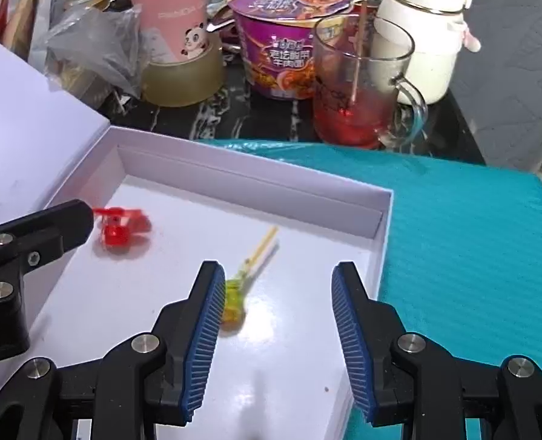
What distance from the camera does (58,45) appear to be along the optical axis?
236 mm

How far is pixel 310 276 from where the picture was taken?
258mm

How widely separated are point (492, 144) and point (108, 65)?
572 millimetres

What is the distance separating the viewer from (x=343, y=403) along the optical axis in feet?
0.587

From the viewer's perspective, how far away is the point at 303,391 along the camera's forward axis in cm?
21.3

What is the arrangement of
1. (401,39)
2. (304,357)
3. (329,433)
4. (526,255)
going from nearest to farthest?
(329,433) → (304,357) → (526,255) → (401,39)

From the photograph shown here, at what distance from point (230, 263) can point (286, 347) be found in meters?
0.073

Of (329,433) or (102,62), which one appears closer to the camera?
(329,433)

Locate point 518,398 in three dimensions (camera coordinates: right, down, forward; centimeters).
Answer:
(5.1, 4.0, 6.0)

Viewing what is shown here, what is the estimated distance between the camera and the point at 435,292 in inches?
9.74

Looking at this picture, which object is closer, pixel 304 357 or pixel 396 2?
pixel 304 357

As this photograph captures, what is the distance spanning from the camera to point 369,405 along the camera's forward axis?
73 millimetres

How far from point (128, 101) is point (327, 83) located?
0.242 meters

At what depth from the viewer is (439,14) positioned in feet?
0.954

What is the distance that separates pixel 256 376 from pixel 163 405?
0.160 metres

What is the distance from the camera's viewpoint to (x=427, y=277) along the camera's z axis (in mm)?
254

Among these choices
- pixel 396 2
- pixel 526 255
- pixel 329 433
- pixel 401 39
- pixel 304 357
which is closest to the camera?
pixel 329 433

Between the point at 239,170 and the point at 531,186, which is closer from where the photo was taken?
the point at 239,170

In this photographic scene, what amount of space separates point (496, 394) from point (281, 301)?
18.6 cm

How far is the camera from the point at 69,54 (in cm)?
25.9

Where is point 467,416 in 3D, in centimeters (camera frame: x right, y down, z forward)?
(4.5, 4.8, 7.0)

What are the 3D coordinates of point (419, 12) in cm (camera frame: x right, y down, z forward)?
(14.2, -19.3, 29.3)

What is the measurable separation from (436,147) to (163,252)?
0.278m
